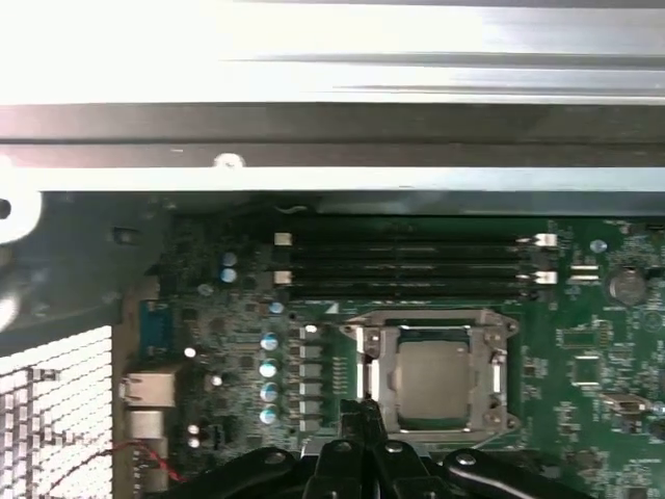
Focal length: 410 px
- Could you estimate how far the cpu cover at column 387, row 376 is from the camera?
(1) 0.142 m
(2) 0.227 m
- (2)
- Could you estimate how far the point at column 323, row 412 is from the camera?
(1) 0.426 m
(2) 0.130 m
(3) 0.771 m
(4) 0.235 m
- (4)
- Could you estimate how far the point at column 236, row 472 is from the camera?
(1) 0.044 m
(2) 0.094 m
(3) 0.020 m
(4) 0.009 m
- (2)
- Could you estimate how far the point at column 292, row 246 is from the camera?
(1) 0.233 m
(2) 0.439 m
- (1)
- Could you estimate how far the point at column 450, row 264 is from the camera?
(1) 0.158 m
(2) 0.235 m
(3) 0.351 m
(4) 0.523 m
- (2)
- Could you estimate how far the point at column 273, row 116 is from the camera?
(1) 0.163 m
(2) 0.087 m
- (2)
